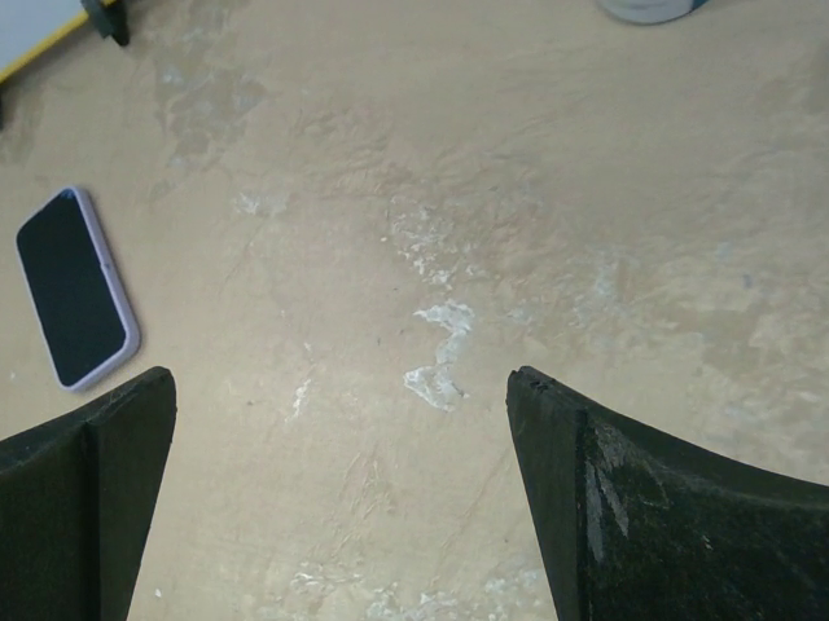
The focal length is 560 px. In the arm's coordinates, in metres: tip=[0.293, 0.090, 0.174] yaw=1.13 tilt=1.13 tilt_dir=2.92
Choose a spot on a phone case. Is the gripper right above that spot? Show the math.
Phone case: pixel (132, 339)
Going straight down, the gripper lands at: (477, 400)
Offset right in the picture ≈ -0.232 m
Offset up in the picture ≈ 0.045 m
Picture right, in the arm's axes = (cos(yaw), sin(yaw)) = (cos(1.13), sin(1.13)) = (0.427, 0.904)
Picture up, in the arm's axes = (-sin(yaw), cos(yaw)) = (-0.904, 0.427)
Move = offset right × picture right + offset up × picture up = -0.232 × (0.427, 0.904) + 0.045 × (-0.904, 0.427) = (-0.140, -0.191) m
Target = tip + move = (0.293, 0.090) + (-0.140, -0.191) = (0.153, -0.101) m
Length of the move = √((-0.140)² + (-0.191)²) = 0.237 m
Lined up (within 0.02 m)? 0.237 ≥ 0.02, so no
